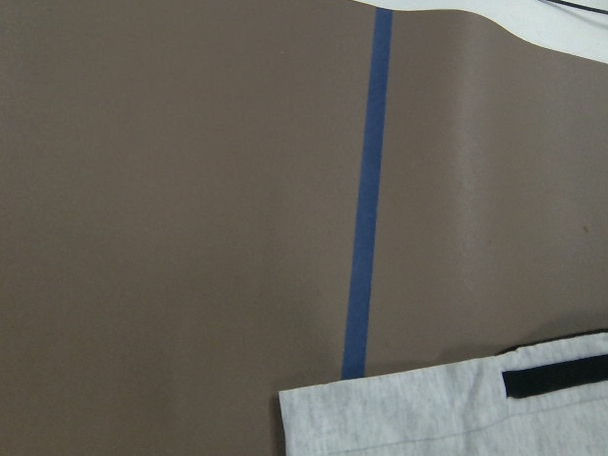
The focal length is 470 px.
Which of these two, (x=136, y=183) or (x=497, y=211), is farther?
(x=497, y=211)

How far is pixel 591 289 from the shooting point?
0.768 feet

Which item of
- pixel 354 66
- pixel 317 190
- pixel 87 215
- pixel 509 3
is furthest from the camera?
pixel 509 3

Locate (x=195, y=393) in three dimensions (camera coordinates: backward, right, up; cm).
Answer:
(-18.9, -4.4, -6.7)

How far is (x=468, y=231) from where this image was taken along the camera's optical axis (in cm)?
23.3

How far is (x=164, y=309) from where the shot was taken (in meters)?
0.20

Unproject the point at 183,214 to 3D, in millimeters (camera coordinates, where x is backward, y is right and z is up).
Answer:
(-213, -55, 6)

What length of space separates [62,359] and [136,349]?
0.03 m

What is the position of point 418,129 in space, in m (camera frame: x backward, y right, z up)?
(-0.249, 0.061, 0.053)

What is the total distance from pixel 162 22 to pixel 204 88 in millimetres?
46

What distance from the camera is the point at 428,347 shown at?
21.0 centimetres

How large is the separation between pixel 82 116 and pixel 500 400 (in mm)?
231

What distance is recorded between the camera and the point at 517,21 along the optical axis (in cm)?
30.4

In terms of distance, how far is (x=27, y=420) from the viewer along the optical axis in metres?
0.18

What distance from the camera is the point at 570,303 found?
23.0cm

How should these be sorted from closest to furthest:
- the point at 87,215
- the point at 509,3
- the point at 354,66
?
the point at 87,215 < the point at 354,66 < the point at 509,3

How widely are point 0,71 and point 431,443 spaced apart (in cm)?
26.0

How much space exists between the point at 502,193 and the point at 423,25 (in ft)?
0.36

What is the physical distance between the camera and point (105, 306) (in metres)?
0.19

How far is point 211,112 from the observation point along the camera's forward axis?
0.763 feet

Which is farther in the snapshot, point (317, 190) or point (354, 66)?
point (354, 66)

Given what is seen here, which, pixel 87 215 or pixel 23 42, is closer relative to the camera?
pixel 87 215

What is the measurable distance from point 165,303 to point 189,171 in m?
0.06
